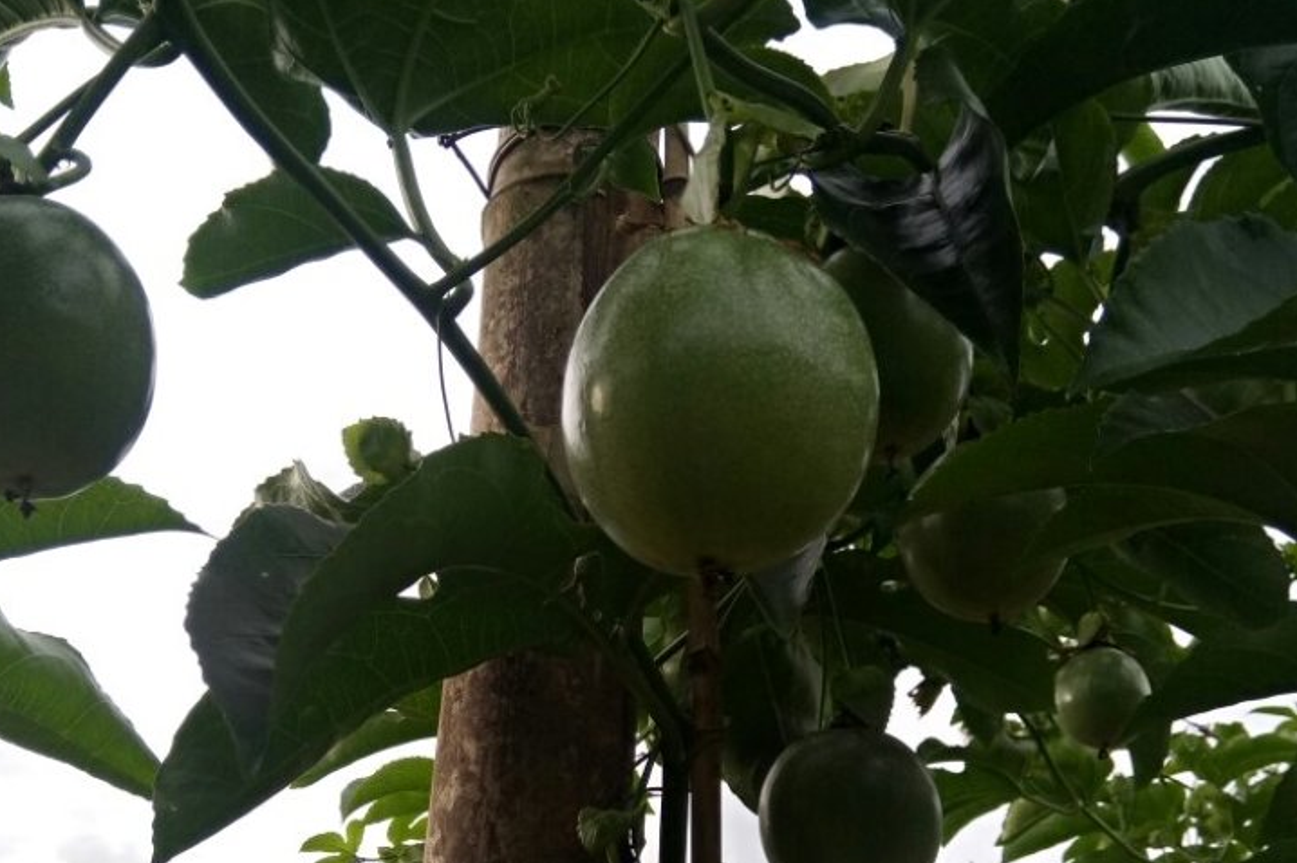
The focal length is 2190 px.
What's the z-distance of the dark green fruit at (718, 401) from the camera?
45.0 centimeters
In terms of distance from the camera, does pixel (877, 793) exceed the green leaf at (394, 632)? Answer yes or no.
yes
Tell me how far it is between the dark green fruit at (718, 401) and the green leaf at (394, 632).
12.9 centimeters
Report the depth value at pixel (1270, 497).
52.2 centimeters
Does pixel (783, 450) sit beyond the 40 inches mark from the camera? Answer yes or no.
no
